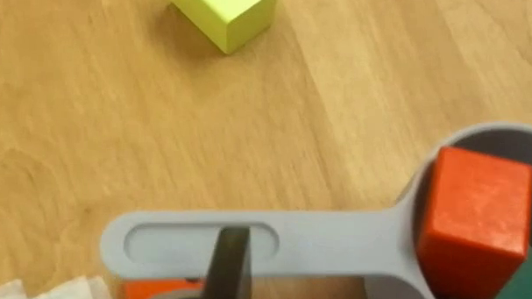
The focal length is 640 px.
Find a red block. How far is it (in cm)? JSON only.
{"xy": [471, 247], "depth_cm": 17.4}
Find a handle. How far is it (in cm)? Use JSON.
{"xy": [308, 243], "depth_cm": 17.8}
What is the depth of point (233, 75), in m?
0.261
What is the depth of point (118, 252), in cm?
16.7
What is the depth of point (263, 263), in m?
0.173
